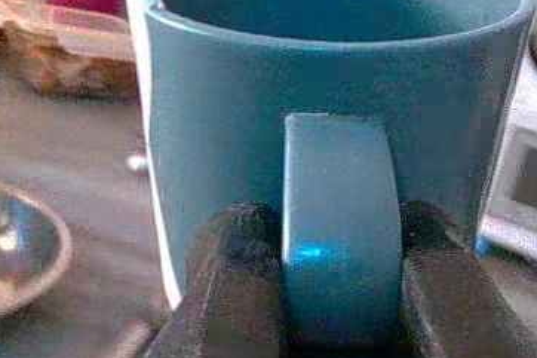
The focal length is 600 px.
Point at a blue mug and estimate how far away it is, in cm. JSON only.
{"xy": [327, 85], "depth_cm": 8.8}
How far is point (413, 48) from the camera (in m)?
0.088
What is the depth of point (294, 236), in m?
0.073
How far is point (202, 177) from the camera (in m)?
0.107
